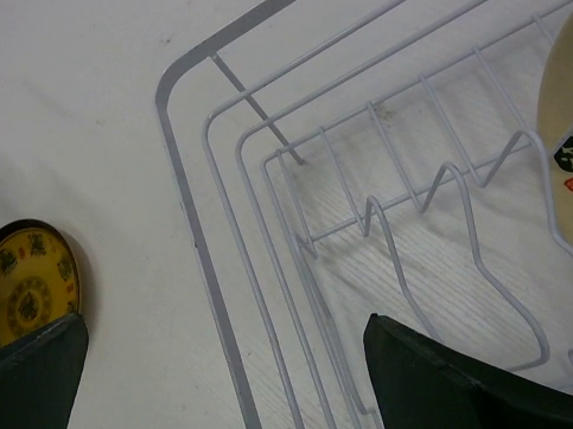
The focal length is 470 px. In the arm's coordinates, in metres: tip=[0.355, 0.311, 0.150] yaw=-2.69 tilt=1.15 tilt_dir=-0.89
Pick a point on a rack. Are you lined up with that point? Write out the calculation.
Rack: at (304, 170)
Going straight down, the gripper lands at: (332, 346)
Error right in the picture ≈ -0.013 m
Error up in the picture ≈ 0.114 m
Picture right, in the arm's axes = (cos(yaw), sin(yaw)) = (cos(-2.69), sin(-2.69)) = (-0.900, -0.436)
Picture up, in the arm's axes = (-sin(yaw), cos(yaw)) = (0.436, -0.900)
Move = error right · picture right + error up · picture up = -0.013 · (-0.900, -0.436) + 0.114 · (0.436, -0.900) = (0.061, -0.097) m
Goal = tip + move = (0.355, 0.311) + (0.061, -0.097) = (0.416, 0.214) m
Length of the move = √(0.061² + (-0.097)²) = 0.115 m
Lined up (within 0.02 m)? 0.115 ≥ 0.02, so no
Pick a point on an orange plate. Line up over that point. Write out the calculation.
Orange plate: at (25, 268)
Going straight down, the gripper lands at: (332, 346)
Error right in the picture ≈ -0.268 m
Error up in the picture ≈ 0.075 m
Picture right, in the arm's axes = (cos(yaw), sin(yaw)) = (cos(-2.69), sin(-2.69)) = (-0.900, -0.436)
Picture up, in the arm's axes = (-sin(yaw), cos(yaw)) = (0.436, -0.900)
Move = error right · picture right + error up · picture up = -0.268 · (-0.900, -0.436) + 0.075 · (0.436, -0.900) = (0.274, 0.049) m
Goal = tip + move = (0.355, 0.311) + (0.274, 0.049) = (0.629, 0.360) m
Length of the move = √(0.274² + 0.049²) = 0.278 m
Already lined up (within 0.02 m)? 0.278 ≥ 0.02, so no
